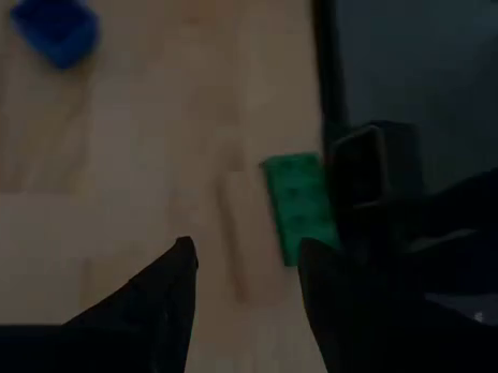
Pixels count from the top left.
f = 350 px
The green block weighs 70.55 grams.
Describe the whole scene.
A dim, blurry view looks down on a light brown surface, with the dark fingers of a gripper at the bottom. A green block lies beside a pale tan strip near the middle, and a blue object sits in the top left corner. Dark equipment fills much of the right side.

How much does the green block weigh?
70.55 grams

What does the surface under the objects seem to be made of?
Wood

How far are the gripper fingertips from the green brick at (298, 204)? No need to be exact. Answer in a sentence.
The distance separating the green brick at (298, 204) from the fingertips is 10 centimetres.

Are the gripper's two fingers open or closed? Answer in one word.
Open

